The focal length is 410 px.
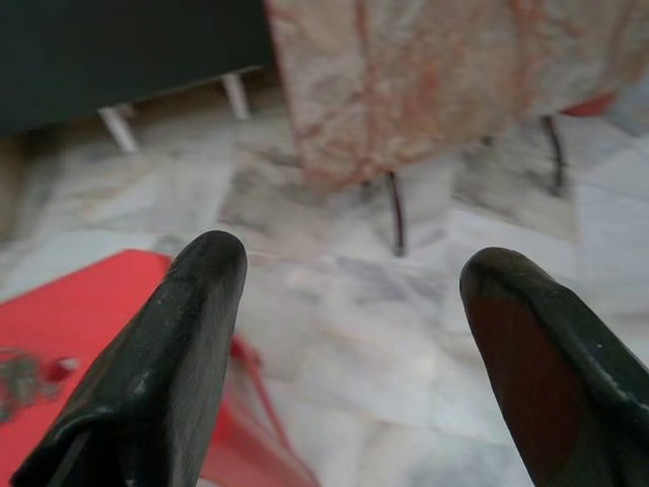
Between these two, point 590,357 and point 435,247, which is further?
point 435,247

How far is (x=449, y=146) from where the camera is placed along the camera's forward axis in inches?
34.41

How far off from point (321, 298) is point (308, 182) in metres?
0.287

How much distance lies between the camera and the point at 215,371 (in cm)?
7.7

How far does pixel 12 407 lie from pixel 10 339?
0.088 m

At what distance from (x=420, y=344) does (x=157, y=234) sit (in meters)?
0.755

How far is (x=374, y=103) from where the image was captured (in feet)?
2.423

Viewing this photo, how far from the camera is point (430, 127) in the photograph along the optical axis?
2.700ft

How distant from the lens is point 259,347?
884mm

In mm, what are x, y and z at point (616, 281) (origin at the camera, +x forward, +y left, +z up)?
(887, -621, -77)

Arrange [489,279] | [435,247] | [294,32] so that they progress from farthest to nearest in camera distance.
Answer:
1. [435,247]
2. [294,32]
3. [489,279]

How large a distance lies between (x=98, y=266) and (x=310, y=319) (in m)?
0.492

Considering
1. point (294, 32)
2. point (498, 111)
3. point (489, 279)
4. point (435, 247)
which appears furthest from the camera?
point (435, 247)

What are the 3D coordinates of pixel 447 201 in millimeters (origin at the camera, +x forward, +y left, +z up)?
(1096, -316, 119)

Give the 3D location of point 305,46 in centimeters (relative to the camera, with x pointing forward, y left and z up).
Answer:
(62.3, 3.6, 30.5)

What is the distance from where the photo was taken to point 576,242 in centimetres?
96.0

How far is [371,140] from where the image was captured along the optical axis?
0.789 metres

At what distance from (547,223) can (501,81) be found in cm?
38.4

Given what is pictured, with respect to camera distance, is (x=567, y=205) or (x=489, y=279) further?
(x=567, y=205)

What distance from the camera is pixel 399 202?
93.4 centimetres

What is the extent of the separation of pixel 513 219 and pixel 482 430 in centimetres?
52.4

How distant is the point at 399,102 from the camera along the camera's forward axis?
2.483ft

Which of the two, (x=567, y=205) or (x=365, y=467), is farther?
(x=567, y=205)
